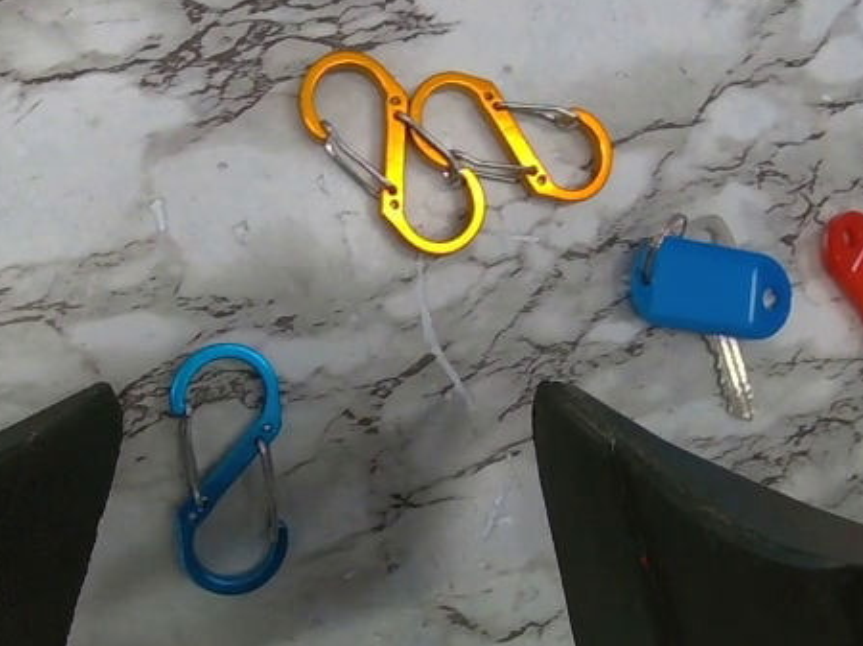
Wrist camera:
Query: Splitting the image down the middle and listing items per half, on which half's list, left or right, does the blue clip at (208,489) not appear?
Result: right
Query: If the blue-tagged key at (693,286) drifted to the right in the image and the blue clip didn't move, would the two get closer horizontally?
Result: no
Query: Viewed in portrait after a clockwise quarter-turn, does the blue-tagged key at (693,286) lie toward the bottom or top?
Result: bottom
